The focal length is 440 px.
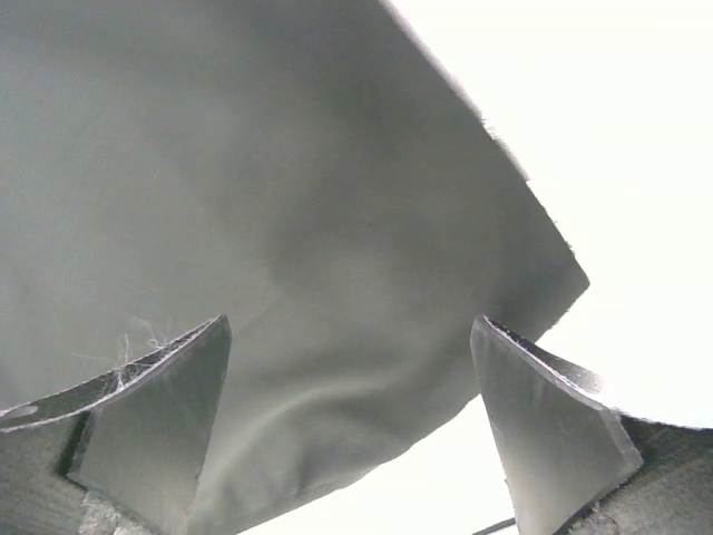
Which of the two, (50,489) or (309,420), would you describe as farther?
(309,420)

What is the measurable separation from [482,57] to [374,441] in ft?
0.54

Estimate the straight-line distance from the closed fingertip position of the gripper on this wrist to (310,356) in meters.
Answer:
0.05

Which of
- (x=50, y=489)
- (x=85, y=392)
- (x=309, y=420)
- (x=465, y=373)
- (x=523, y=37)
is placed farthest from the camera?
(x=309, y=420)

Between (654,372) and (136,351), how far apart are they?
0.735 feet

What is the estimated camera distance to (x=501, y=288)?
0.544 feet

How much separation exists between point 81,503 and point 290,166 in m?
0.12

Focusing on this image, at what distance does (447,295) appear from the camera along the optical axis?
0.17 metres

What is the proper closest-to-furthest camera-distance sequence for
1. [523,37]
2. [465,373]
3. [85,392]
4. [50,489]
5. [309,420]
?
[50,489] → [85,392] → [523,37] → [465,373] → [309,420]

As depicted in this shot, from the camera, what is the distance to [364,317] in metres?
0.18

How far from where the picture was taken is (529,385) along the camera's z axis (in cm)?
9.8

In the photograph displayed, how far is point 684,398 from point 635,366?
0.02 m

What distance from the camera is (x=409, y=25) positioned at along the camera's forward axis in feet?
0.46

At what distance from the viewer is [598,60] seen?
135 millimetres

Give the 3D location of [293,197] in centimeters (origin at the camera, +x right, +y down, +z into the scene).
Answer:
(-2.3, -2.7, 16.7)

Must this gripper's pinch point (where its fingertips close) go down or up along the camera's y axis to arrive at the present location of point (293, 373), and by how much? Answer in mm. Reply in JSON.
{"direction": "down", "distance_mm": 27}

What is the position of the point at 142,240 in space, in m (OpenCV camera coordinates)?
(-0.090, -0.012, 0.184)

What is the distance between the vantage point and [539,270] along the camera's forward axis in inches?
6.34

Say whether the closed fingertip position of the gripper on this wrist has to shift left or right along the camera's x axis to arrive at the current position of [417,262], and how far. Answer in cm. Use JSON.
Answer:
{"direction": "right", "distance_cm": 2.6}

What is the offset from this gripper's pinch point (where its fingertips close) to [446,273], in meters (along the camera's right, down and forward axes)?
(0.037, -0.019, 0.018)

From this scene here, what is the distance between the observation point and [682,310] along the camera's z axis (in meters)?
0.16

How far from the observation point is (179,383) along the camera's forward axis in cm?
10.6

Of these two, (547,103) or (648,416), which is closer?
(648,416)

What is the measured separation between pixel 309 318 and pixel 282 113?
0.269ft

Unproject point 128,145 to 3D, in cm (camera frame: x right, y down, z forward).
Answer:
(-8.9, -4.8, 17.0)

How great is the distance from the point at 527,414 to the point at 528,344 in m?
0.02

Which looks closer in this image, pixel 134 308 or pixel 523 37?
pixel 523 37
